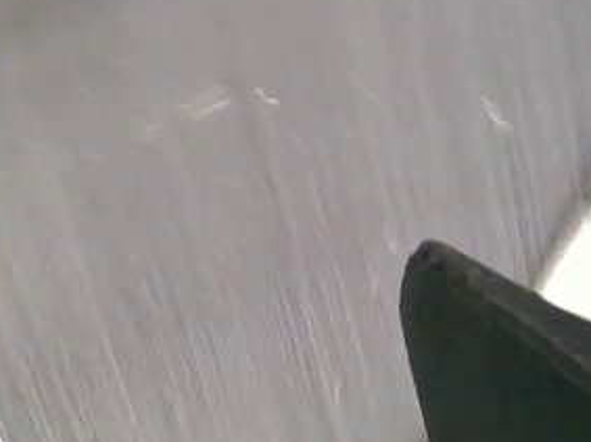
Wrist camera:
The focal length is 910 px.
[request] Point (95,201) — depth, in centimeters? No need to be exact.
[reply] 33
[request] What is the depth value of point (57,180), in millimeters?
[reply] 316
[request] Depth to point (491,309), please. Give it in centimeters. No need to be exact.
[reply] 12
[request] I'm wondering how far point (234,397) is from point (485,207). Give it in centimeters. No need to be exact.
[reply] 14
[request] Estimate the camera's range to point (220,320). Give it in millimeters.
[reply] 364
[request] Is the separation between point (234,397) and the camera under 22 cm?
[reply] no
